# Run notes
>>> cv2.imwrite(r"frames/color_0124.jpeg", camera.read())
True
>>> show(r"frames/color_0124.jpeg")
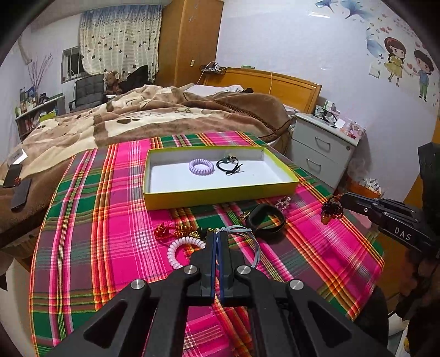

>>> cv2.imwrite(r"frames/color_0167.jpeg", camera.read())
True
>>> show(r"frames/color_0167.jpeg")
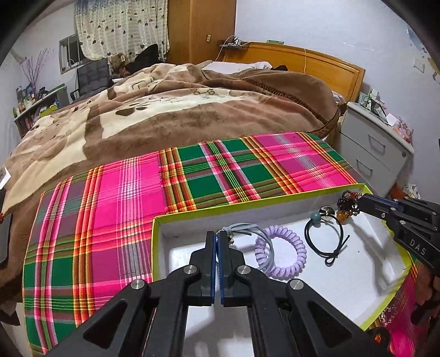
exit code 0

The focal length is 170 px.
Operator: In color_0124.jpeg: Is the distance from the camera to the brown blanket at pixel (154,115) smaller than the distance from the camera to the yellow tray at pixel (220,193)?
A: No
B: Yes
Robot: A: No
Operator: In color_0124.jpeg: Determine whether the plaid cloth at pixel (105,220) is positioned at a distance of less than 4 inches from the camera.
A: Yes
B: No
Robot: B: No
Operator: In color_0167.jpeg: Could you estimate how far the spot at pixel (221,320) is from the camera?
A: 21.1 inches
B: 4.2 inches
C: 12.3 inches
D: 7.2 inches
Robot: B: 4.2 inches
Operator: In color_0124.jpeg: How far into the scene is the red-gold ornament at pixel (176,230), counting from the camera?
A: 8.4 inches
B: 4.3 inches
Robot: A: 8.4 inches
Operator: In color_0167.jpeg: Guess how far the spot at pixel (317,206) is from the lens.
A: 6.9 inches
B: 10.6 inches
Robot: A: 6.9 inches
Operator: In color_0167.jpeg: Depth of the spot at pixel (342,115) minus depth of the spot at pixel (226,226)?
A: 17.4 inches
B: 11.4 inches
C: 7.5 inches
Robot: A: 17.4 inches
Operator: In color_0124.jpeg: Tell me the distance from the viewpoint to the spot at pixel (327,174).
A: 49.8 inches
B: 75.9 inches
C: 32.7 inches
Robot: C: 32.7 inches
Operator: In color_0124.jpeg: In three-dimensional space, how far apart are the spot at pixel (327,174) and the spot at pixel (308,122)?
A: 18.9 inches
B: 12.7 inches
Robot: B: 12.7 inches
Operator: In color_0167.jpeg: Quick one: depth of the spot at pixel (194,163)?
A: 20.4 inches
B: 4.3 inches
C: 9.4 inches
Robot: C: 9.4 inches
